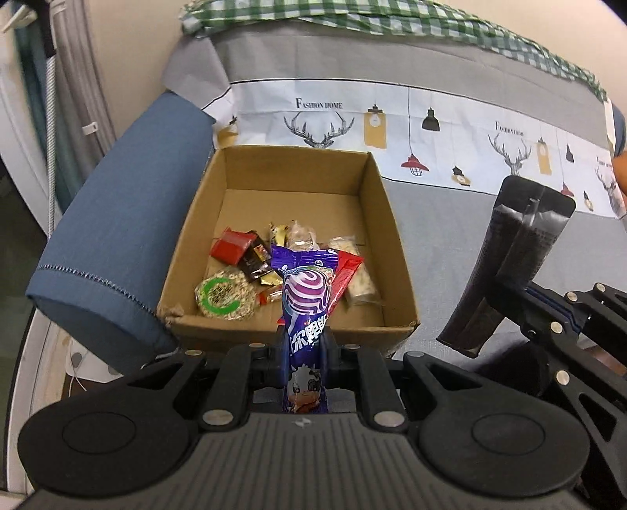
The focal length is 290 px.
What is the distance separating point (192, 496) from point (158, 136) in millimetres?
570

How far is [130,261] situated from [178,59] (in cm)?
57.6

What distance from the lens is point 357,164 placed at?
505 millimetres

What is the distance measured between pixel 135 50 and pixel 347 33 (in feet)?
2.25

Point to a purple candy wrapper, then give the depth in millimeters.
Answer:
[308, 290], 132 millimeters

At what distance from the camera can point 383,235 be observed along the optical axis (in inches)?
16.49

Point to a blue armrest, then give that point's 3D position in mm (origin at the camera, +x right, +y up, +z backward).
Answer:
[117,219], at (-250, 56, -327)

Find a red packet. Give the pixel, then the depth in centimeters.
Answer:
(231, 244), 43.2 centimeters

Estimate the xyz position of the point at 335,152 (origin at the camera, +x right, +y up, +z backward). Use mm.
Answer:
(52, 192, -488)

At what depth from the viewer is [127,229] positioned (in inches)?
12.85

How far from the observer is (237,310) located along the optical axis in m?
0.37

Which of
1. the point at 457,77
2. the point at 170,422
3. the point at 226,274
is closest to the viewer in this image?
the point at 170,422

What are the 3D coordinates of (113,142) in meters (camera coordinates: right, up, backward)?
(-0.720, 0.443, -0.851)

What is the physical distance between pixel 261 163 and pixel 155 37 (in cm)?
68.1

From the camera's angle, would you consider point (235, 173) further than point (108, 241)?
Yes

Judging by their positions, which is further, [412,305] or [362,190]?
[362,190]

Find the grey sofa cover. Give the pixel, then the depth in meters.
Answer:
(438,219), 0.575 meters

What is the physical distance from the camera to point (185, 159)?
0.47m

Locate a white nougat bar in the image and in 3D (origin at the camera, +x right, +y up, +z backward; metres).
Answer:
(359,283), at (0.074, -0.029, -0.398)

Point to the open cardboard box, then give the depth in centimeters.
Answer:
[188, 232], 36.4 centimeters

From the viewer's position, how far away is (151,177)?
0.40m

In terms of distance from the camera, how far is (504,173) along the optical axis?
0.70 meters

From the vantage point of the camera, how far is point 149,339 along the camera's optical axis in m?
0.31
